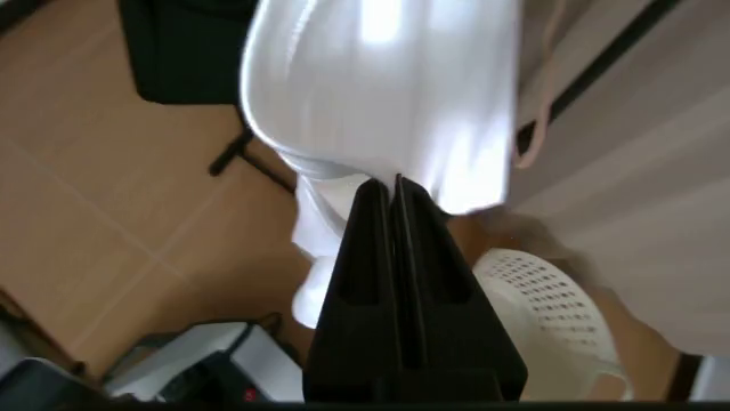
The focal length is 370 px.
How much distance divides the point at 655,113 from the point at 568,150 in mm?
213

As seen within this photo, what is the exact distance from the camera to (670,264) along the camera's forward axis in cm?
94.8

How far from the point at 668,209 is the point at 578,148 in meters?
0.228

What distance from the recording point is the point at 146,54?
1.999 feet

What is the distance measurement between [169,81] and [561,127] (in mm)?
830

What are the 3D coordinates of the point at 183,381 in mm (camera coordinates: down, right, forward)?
(444, -450, 915)

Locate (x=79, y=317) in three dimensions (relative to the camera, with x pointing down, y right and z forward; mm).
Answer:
(358, -892, 1147)

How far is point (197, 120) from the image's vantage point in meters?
1.421

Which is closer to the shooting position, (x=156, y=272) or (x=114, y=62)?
(x=156, y=272)

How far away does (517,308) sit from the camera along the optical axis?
4.099ft

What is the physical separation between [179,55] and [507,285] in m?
1.121

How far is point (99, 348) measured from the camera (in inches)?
44.26

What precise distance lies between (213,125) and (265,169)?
0.274m

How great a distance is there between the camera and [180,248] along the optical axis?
125.4cm

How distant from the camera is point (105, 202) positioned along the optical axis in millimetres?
1277

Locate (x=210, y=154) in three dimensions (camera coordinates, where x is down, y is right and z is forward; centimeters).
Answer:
(-18.4, -57.1, 138.0)

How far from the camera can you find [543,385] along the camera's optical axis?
1.030 m

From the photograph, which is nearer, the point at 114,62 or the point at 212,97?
the point at 212,97

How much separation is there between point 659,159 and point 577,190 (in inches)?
8.67

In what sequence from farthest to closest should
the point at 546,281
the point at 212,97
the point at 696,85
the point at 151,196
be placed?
the point at 151,196, the point at 546,281, the point at 212,97, the point at 696,85

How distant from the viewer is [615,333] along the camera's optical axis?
1288 mm

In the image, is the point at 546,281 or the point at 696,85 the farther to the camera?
the point at 546,281

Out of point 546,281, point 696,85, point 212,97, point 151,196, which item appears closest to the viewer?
point 696,85
